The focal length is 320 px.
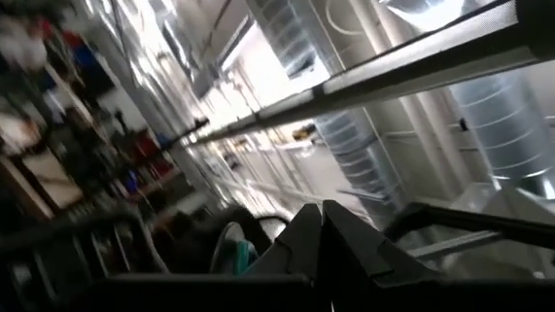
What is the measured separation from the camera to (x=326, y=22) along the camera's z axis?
256.1cm

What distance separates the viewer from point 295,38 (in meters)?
2.616

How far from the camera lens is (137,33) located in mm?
5255

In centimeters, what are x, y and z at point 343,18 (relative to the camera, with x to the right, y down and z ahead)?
(51.2, -105.9, 242.1)

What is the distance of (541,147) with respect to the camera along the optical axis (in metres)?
1.401

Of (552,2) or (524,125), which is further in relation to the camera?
(524,125)

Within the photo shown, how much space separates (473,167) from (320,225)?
261.3 centimetres

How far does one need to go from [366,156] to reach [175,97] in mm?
3858

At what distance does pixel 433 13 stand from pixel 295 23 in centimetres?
137.2

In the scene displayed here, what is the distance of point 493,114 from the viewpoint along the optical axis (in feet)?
4.573

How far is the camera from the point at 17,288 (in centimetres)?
12.1

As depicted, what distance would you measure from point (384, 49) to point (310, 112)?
71.2 centimetres

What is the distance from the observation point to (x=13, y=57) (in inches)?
147.95

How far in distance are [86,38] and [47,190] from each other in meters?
4.032

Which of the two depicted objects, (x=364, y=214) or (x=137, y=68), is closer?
(x=364, y=214)

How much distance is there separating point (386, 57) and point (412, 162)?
1.676m

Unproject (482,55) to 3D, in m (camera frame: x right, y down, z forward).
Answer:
(0.657, -0.321, 0.982)

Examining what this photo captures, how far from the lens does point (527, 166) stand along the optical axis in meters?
1.427

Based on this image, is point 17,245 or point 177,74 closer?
point 17,245

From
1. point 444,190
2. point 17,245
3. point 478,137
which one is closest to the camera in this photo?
point 17,245

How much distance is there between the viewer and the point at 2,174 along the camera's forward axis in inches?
66.69

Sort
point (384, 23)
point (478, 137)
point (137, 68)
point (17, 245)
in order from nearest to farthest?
1. point (17, 245)
2. point (478, 137)
3. point (384, 23)
4. point (137, 68)

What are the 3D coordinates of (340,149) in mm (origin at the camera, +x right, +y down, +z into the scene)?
(585, -62, 2896)
